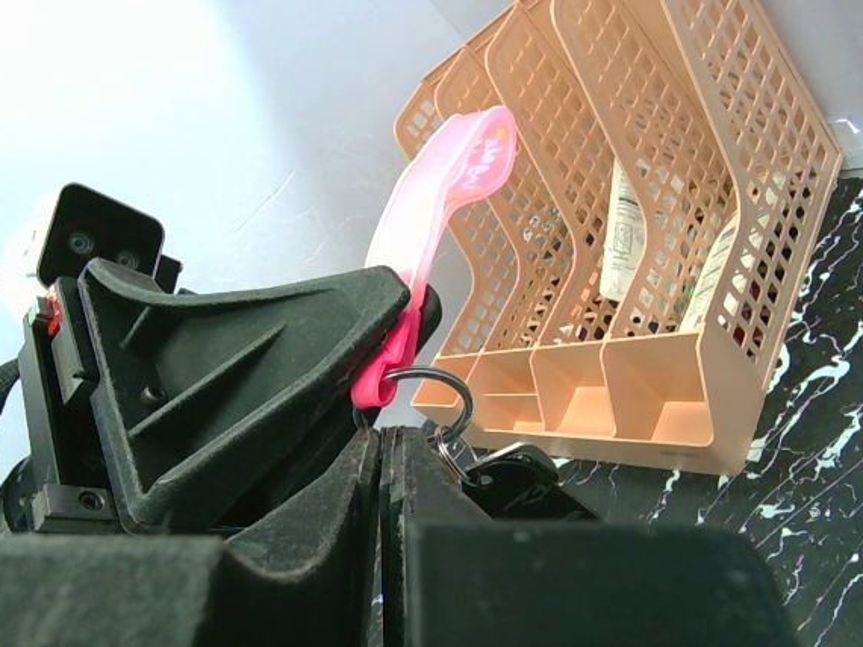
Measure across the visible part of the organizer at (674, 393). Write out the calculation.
Real span: about 35.2 cm
Opposite edges: (454, 237), (815, 237)
Span in pixels = 815 - 454 = 361 px
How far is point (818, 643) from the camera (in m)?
0.030
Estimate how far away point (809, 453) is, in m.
0.386
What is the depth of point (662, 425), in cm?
48.6
